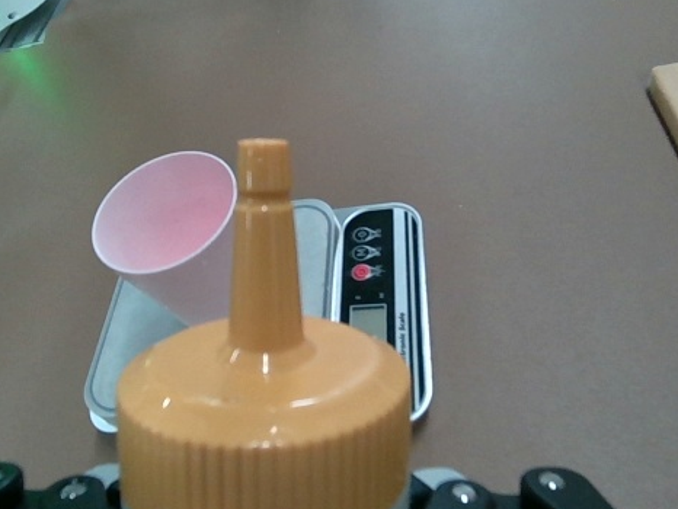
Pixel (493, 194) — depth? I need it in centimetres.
38.6cm
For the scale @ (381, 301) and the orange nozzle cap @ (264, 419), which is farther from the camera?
the scale
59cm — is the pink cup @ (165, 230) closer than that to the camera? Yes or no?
yes
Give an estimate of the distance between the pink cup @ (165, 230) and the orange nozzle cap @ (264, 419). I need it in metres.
0.251m
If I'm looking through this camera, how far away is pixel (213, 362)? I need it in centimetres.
9.6cm
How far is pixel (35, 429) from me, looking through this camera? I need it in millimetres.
362mm
